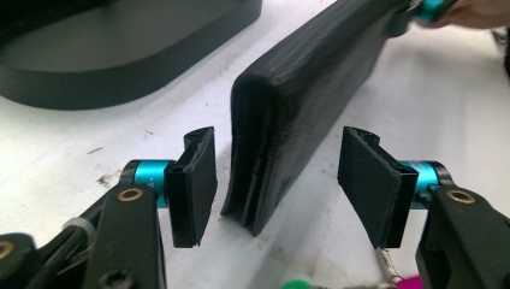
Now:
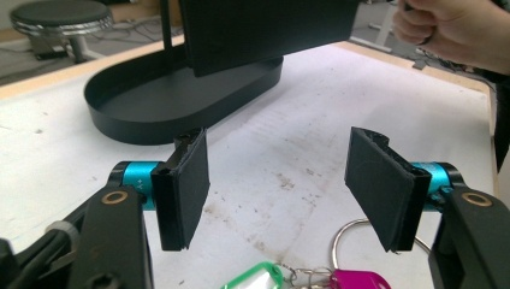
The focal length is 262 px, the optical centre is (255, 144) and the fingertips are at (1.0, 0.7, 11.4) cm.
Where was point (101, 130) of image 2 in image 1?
[1, 92]
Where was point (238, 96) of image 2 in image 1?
[213, 32]
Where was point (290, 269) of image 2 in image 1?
out of view
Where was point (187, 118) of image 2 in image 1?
[142, 63]
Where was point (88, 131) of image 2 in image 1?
out of view
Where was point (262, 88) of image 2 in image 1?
[243, 22]
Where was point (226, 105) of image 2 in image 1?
[198, 44]
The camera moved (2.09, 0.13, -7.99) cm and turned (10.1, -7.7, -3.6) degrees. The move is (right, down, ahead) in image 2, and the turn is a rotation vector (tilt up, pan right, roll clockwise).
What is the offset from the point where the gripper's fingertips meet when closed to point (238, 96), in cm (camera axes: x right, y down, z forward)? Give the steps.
Same point in image 1: (213, 32)
Lens distortion: small
With the camera's turn undone = (213, 32) rotated by (-10.1, 7.7, 3.6) degrees = (255, 83)
Parallax in x = 255 - 238 = 17 px
Pixels from centre = 255 - 255 = 0 px
Depth = (focal length * move right - pixels from centre * move ahead) / parallax = (262 * 2.09 - 0 * (-7.99)) / 17 = (547.58 - 0) / 17 = 547.58 / 17 = 32.2 cm
Right of the camera = (x - centre x) * depth / focal length = (238 - 255) * 32.2 / 262 = -2.1 cm
Down from the camera = (y - centre y) * depth / focal length = (96 - 144) * 32.2 / 262 = -5.9 cm
Offset = (right, down, depth) - fingertips = (-2.1, -5.9, 32.2) - (1.0, 0.7, 11.4) = (-3.1, -6.6, 20.8) cm
Between the fingers? no
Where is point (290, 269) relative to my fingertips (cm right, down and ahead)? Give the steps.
Same point in image 1: out of view, so can't triangulate
Depth by eye ~ 17.1 cm
Right of the camera = (x - centre x) * depth / focal length = (290 - 255) * 17.1 / 262 = 2.3 cm
Down from the camera = (y - centre y) * depth / focal length = (269 - 144) * 17.1 / 262 = 8.2 cm
Offset = (right, down, depth) - fingertips = (2.3, 8.2, 17.1) - (1.0, 0.7, 11.4) = (1.3, 7.5, 5.7) cm
Between the fingers? no
